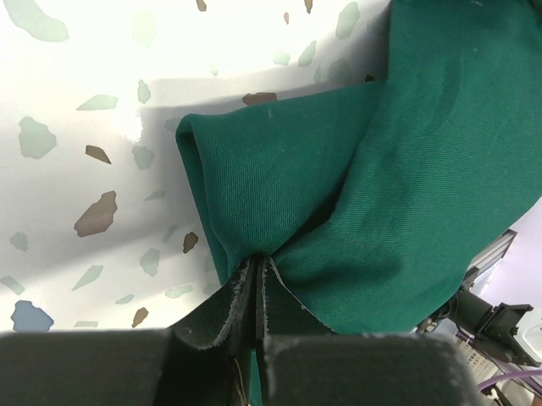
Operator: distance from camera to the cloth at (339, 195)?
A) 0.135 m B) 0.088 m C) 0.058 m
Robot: A)
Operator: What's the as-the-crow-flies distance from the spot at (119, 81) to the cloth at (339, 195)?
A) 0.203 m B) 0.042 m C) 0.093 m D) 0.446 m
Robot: C)
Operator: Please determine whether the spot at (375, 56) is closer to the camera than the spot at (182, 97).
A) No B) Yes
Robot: A)
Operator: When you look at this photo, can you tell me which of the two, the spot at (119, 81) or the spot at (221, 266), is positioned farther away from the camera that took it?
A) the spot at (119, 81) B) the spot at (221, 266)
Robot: B)
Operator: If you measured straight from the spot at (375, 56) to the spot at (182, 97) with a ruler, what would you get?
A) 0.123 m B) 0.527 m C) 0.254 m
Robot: A)
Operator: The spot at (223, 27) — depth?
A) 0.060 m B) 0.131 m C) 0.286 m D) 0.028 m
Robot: B)
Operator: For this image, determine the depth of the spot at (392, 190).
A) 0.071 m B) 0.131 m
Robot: B)
